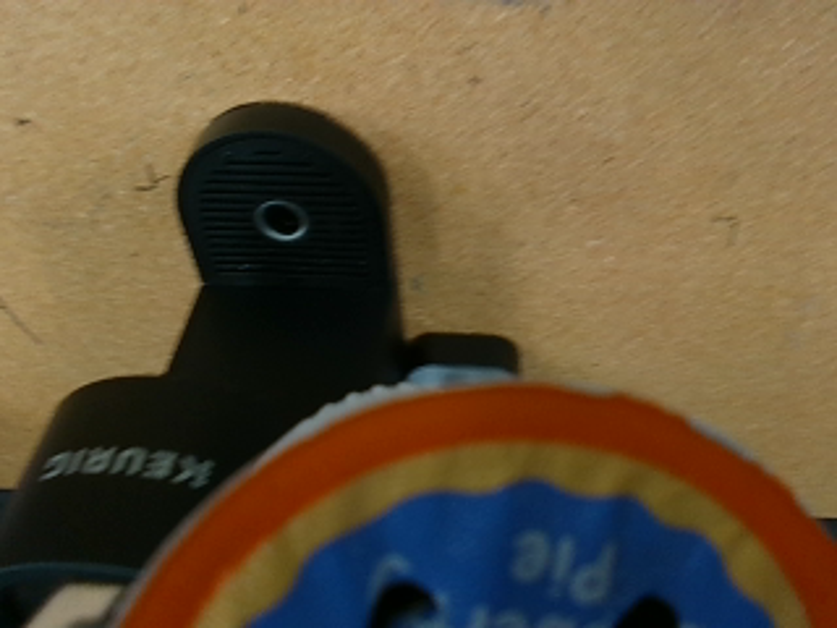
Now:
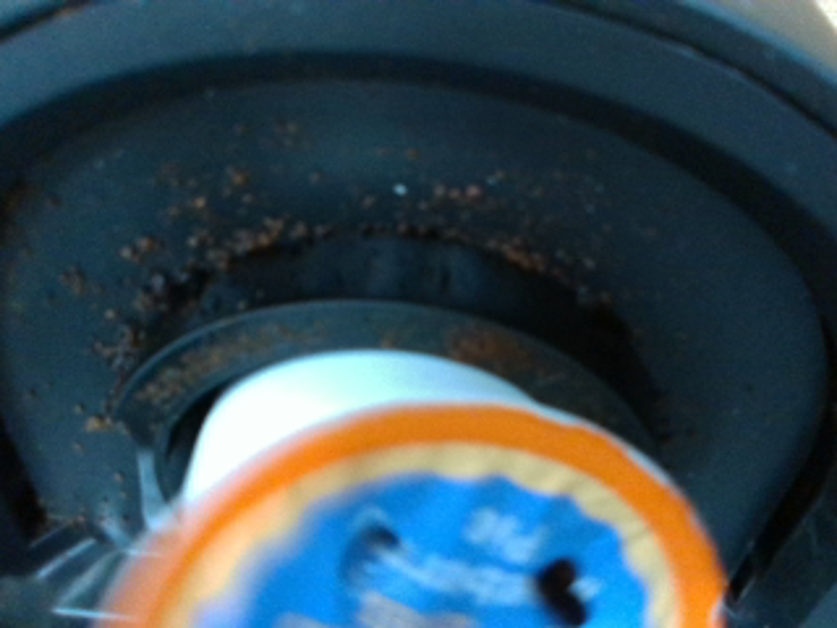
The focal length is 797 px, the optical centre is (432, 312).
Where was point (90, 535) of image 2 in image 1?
out of view
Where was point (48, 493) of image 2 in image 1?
out of view
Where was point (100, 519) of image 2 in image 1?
out of view
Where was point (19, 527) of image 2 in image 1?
out of view
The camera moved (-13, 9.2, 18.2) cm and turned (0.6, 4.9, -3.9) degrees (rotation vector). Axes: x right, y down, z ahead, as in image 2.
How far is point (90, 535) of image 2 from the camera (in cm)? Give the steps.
Same point in image 1: out of view, so can't triangulate
Estimated depth ~ 11.1 cm
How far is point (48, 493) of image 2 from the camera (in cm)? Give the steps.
Same point in image 1: out of view, so can't triangulate
Estimated depth ~ 10.5 cm
